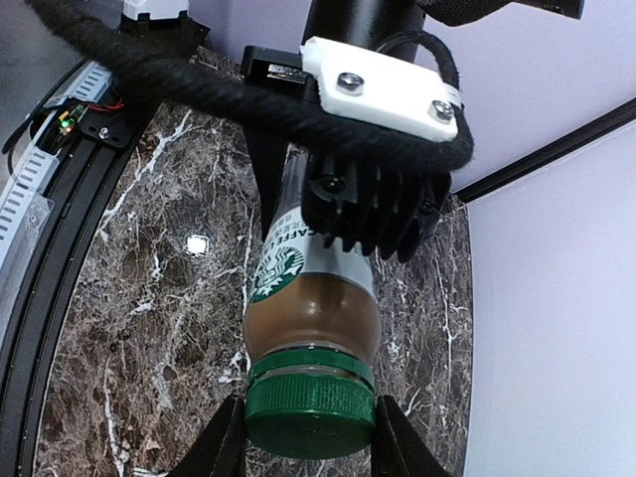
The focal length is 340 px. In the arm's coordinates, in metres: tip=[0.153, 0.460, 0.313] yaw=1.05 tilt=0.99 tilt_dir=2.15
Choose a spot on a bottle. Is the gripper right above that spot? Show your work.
Bottle: pixel (312, 317)
Where the gripper would land: (309, 412)
Gap right in the picture: about -0.003 m
Gap up in the picture: about 0.029 m
Picture right, in the arm's axes = (cos(yaw), sin(yaw)) = (cos(1.05), sin(1.05)) = (0.498, 0.867)
Picture up, in the arm's axes = (-sin(yaw), cos(yaw)) = (-0.867, 0.498)
Move = gap right * picture right + gap up * picture up = -0.003 * (0.498, 0.867) + 0.029 * (-0.867, 0.498) = (-0.027, 0.012) m
New position = tip + move = (0.153, 0.460) + (-0.027, 0.012) = (0.126, 0.472) m
Distance to move = sqrt((-0.027)^2 + 0.012^2) = 0.030 m
Lined up (within 0.02 m)? 0.030 >= 0.02, so no
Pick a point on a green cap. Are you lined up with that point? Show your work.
Green cap: pixel (310, 409)
Where the gripper would land: (309, 412)
Gap right in the picture: about -0.010 m
Gap up in the picture: about 0.003 m
Picture right, in the arm's axes = (cos(yaw), sin(yaw)) = (cos(1.05), sin(1.05)) = (0.498, 0.867)
Picture up, in the arm's axes = (-sin(yaw), cos(yaw)) = (-0.867, 0.498)
Move = gap right * picture right + gap up * picture up = -0.010 * (0.498, 0.867) + 0.003 * (-0.867, 0.498) = (-0.008, -0.007) m
New position = tip + move = (0.153, 0.460) + (-0.008, -0.007) = (0.145, 0.453) m
Distance to move = sqrt((-0.008)^2 + (-0.007)^2) = 0.011 m
Lined up (within 0.02 m)? 0.011 < 0.02, so yes
